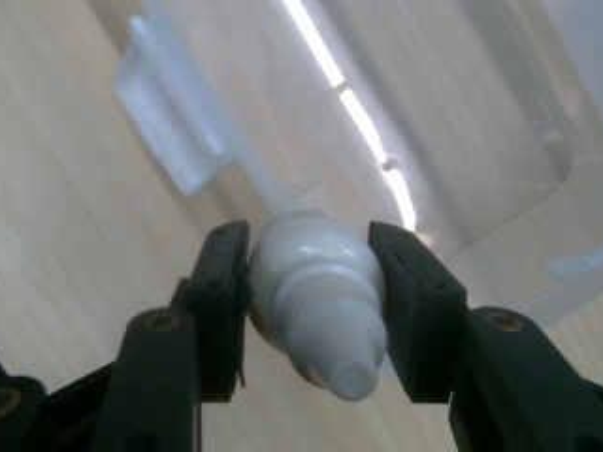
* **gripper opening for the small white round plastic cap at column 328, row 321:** 0.02 m
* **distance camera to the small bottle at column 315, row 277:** 0.08 m
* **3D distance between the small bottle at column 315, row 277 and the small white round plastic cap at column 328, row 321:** 0.01 m
